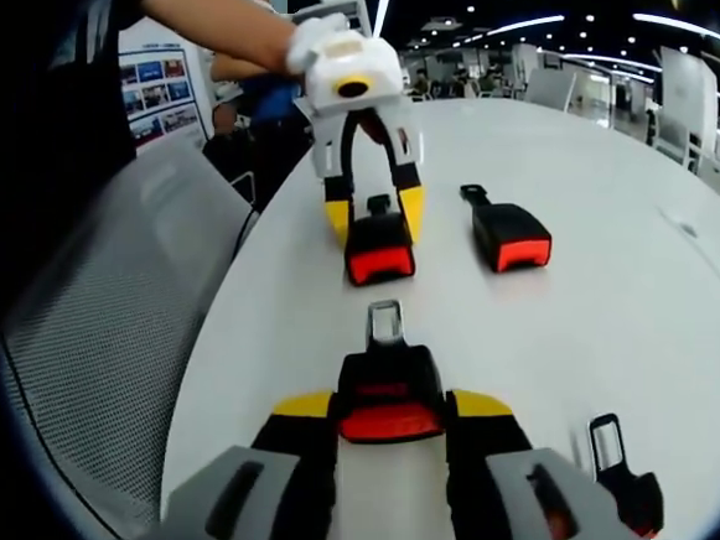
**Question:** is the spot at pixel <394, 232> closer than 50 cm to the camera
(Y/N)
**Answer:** Y

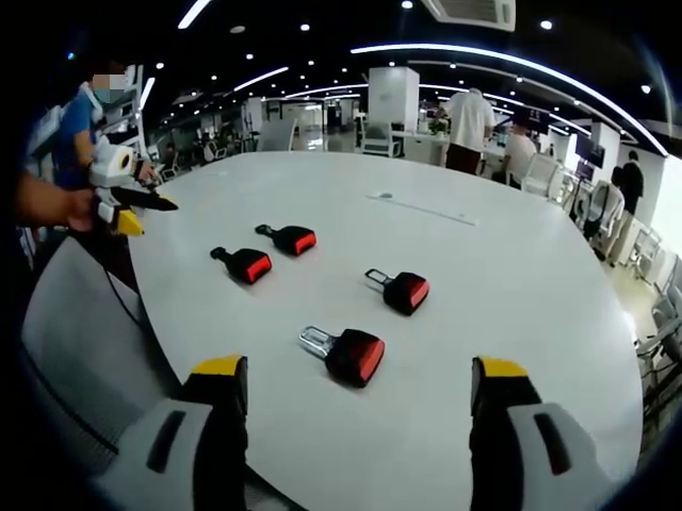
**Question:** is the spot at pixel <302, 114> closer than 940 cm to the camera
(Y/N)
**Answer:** Y

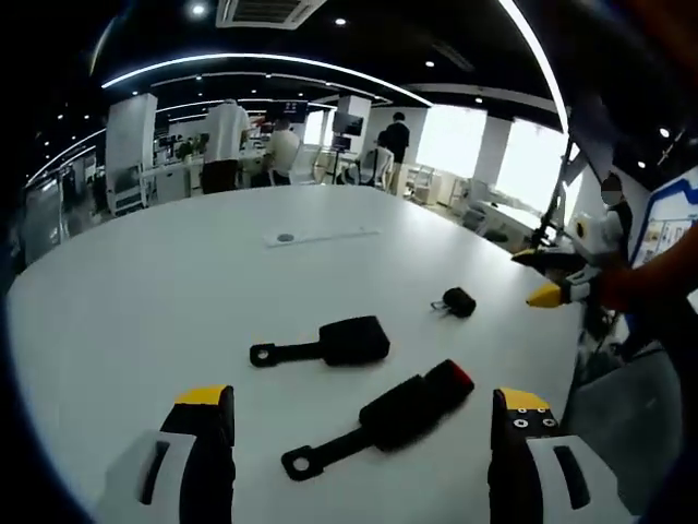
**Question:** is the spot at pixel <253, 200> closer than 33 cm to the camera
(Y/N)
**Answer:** N

